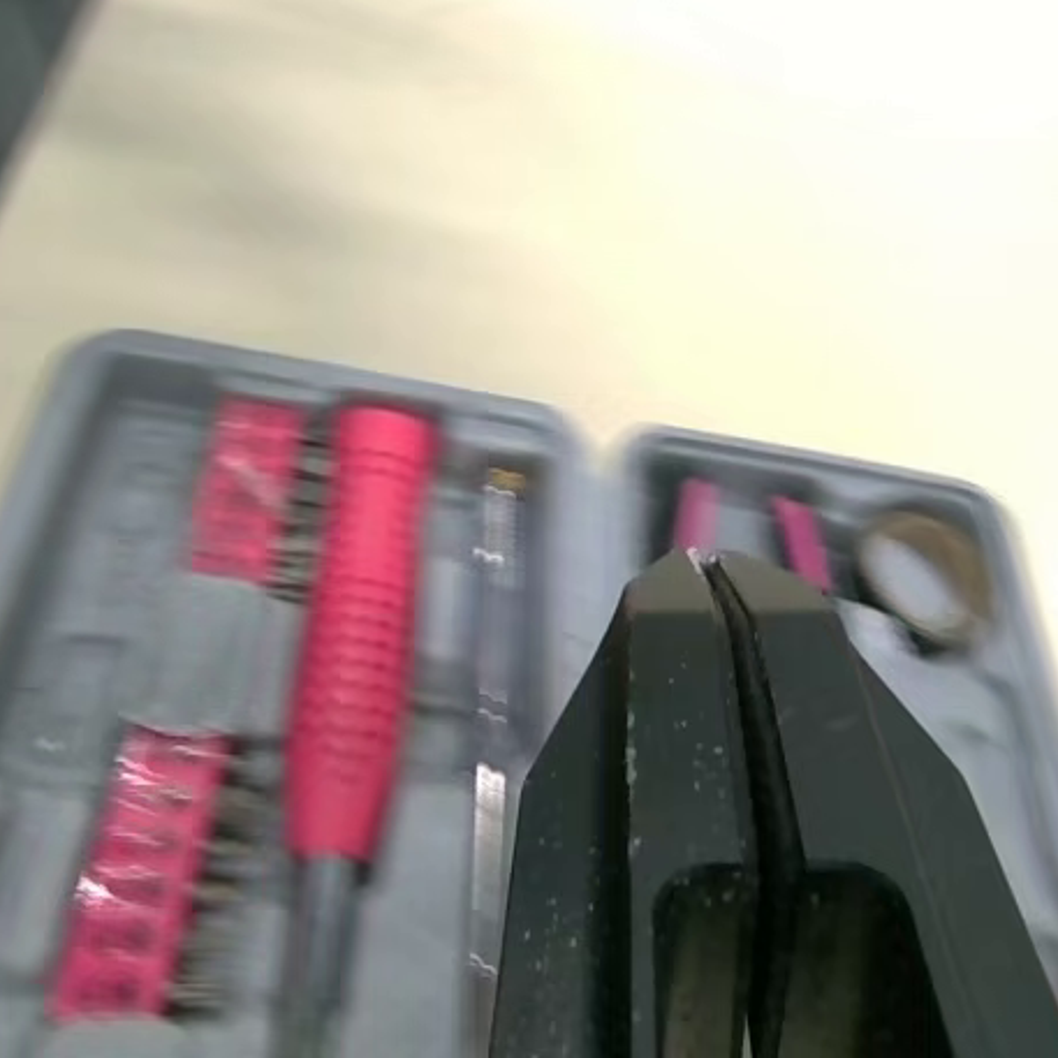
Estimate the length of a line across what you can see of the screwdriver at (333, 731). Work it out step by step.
Real span ≈ 2.1 cm
Edge pixels: (288, 727), (398, 738)
Span in the image = √((398 − 288)² + (738 − 727)²) = 111 px
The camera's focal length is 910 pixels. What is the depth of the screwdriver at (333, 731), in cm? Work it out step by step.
Distance = focal length × real span / span in the image = 910 × 2.1 / 111 = 17.2 cm
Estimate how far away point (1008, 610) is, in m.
0.243
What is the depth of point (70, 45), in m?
0.258
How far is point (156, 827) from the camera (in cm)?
15.4
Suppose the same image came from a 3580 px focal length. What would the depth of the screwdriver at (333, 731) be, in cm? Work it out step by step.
Distance = focal length × real span / span in the image = 3580 × 2.1 / 111 = 67.7 cm
